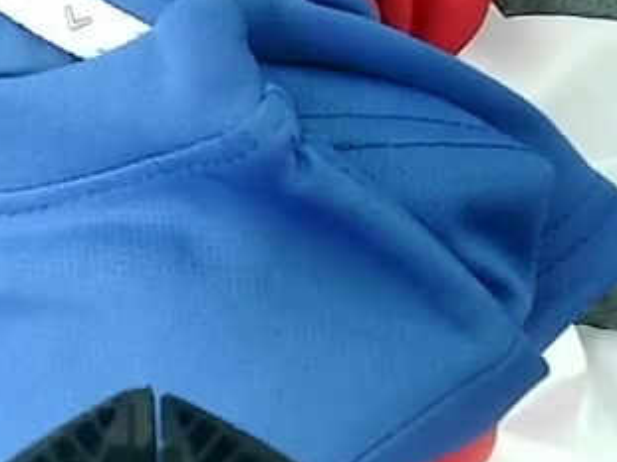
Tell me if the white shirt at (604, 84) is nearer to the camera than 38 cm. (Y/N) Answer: Y
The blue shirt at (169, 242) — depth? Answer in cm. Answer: 15.1 cm
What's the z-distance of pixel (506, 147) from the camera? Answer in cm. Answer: 15.8 cm
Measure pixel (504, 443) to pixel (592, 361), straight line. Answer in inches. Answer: 1.1 in
